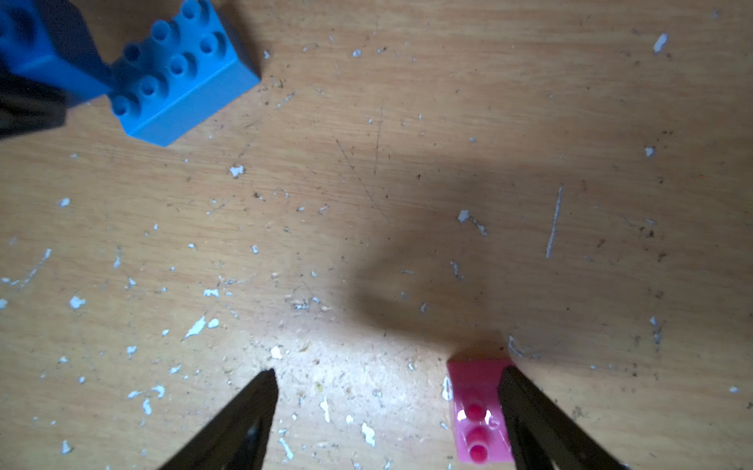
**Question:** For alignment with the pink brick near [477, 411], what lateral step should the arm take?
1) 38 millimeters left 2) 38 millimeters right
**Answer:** 2

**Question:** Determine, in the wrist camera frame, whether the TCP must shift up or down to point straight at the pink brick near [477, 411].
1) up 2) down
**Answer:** 2

